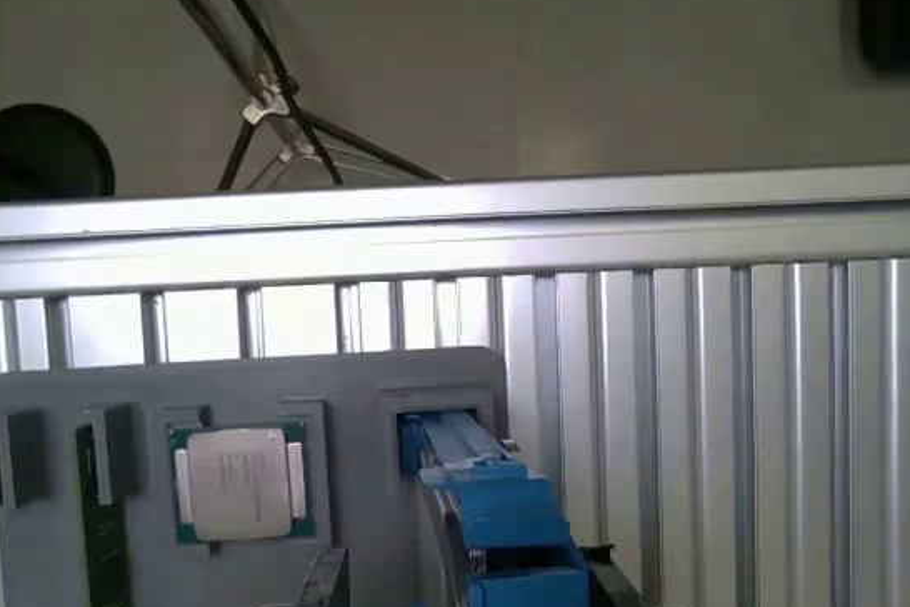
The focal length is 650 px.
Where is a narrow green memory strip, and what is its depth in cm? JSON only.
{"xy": [97, 529], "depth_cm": 24.1}
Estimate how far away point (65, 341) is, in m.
0.27
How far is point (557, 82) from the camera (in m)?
1.07
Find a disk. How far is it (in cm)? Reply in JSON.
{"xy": [500, 604], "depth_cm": 10.8}
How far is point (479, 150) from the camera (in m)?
1.07
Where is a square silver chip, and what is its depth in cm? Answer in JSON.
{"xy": [239, 484], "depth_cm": 24.6}
